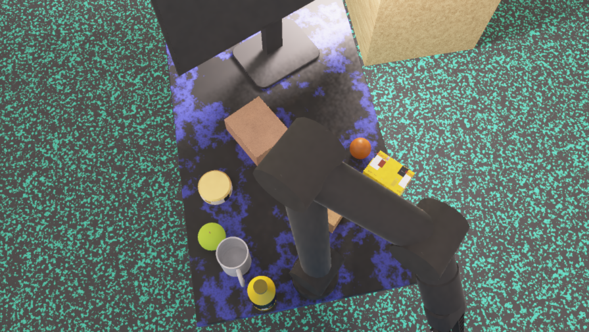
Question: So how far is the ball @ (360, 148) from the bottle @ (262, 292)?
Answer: 0.46 metres

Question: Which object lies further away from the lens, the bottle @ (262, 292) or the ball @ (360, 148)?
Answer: the ball

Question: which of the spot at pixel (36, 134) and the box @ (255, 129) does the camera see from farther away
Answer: the spot at pixel (36, 134)

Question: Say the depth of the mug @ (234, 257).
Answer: 1.22 metres

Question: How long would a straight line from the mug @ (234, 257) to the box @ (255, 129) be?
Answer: 0.33 metres

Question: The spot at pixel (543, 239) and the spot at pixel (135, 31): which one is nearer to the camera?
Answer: the spot at pixel (543, 239)

